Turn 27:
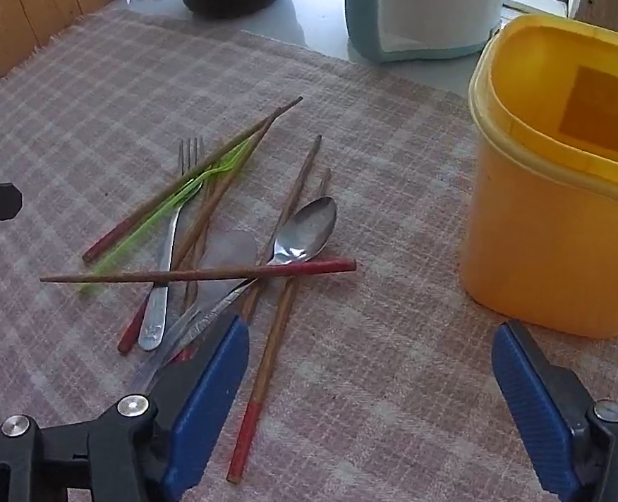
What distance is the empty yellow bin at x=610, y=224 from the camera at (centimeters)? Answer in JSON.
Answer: {"value_cm": 13}
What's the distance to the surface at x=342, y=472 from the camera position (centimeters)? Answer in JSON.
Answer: {"value_cm": 22}
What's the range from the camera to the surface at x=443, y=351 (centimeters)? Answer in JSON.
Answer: {"value_cm": 25}
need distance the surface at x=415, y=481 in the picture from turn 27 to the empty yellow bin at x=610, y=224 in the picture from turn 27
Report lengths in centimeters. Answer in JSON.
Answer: {"value_cm": 17}
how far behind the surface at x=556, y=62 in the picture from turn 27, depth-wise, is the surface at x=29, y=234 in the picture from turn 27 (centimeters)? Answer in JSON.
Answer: {"value_cm": 17}
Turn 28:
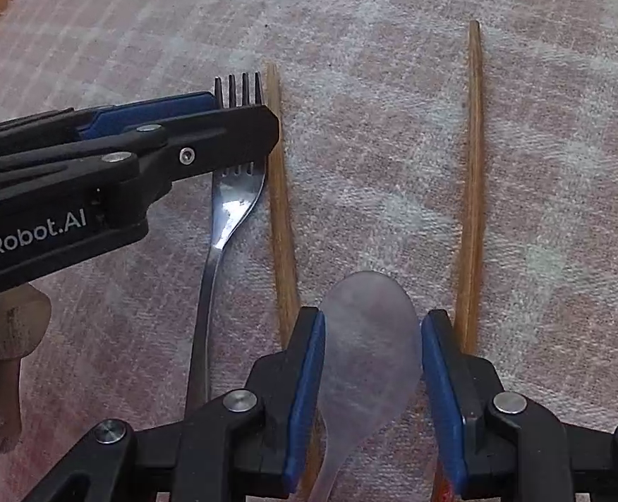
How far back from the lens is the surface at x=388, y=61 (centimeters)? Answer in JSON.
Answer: {"value_cm": 15}
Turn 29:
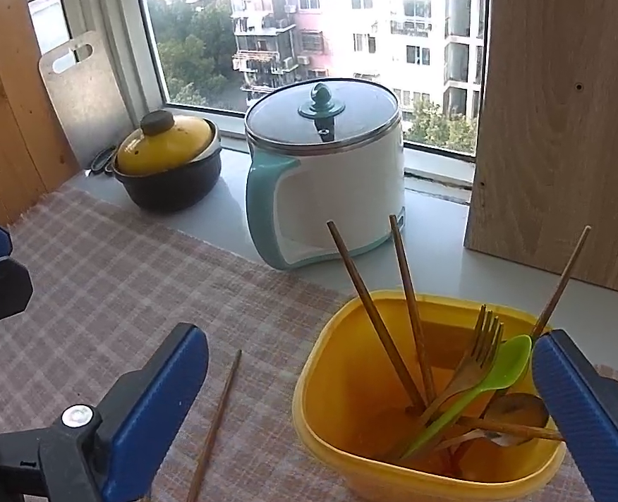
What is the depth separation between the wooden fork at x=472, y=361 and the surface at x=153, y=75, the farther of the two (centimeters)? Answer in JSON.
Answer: {"value_cm": 53}
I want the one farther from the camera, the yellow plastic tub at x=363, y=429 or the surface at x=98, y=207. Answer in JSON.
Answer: {"value": "surface at x=98, y=207"}
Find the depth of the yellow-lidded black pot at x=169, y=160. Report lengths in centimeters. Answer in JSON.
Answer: {"value_cm": 55}
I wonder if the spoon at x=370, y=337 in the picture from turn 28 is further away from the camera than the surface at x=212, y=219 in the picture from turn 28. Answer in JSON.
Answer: {"value": false}
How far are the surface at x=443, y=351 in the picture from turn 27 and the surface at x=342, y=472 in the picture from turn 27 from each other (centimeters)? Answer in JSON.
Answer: {"value_cm": 9}
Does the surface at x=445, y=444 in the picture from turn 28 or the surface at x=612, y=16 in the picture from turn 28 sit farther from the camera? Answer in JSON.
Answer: {"value": "surface at x=612, y=16 in the picture from turn 28"}
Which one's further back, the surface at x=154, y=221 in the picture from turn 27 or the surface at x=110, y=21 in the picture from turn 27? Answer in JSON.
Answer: {"value": "surface at x=110, y=21 in the picture from turn 27"}
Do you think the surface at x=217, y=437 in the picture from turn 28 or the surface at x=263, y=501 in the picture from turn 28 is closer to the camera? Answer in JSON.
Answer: {"value": "surface at x=217, y=437 in the picture from turn 28"}
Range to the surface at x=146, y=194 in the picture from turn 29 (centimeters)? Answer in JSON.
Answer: {"value_cm": 57}
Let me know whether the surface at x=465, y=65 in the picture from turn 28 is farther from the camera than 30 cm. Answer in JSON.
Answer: {"value": false}
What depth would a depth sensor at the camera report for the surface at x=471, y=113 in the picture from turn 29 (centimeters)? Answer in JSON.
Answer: {"value_cm": 52}
